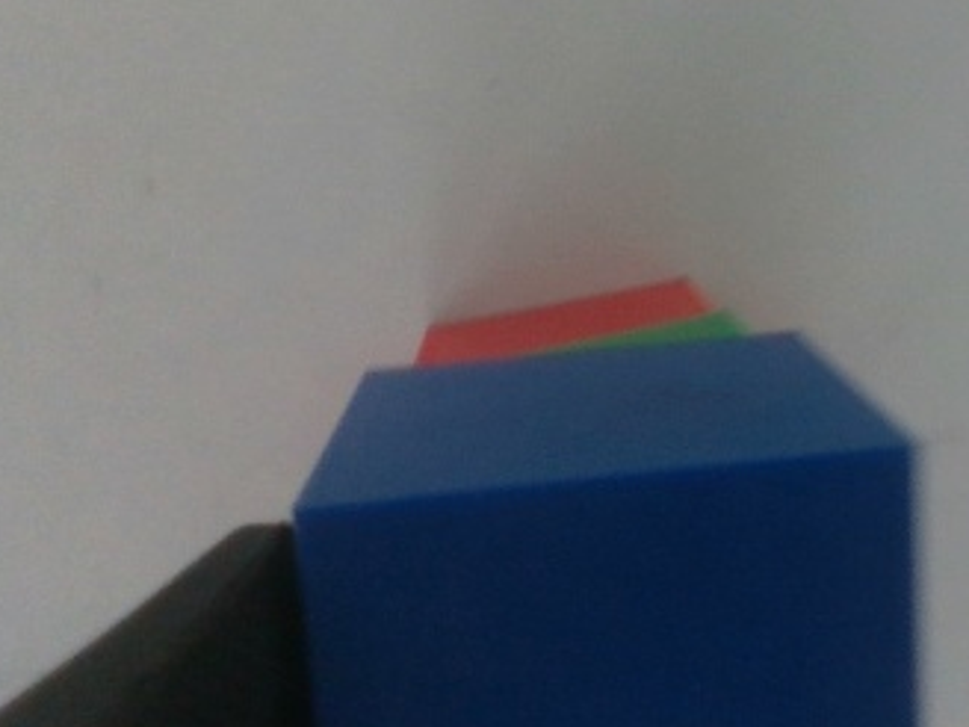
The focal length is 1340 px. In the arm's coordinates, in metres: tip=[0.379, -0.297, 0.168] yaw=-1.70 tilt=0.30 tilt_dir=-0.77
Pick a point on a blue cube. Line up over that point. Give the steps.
Blue cube: at (615, 580)
Spot straight below the gripper: (717, 592)
Gap right in the picture ≈ -0.009 m
Gap up in the picture ≈ 0.002 m
Picture right, in the arm's axes = (cos(yaw), sin(yaw)) = (cos(-1.70), sin(-1.70)) = (-0.129, -0.992)
Picture up, in the arm's axes = (-sin(yaw), cos(yaw)) = (0.992, -0.129)
Move = gap right × picture right + gap up × picture up = -0.009 × (-0.129, -0.992) + 0.002 × (0.992, -0.129) = (0.003, 0.009) m
Goal = tip + move = (0.379, -0.297) + (0.003, 0.009) = (0.382, -0.288) m
Distance to move = √(0.003² + 0.009²) = 0.009 m
Lined up before the move (within 0.02 m)? 0.009 < 0.02, so yes
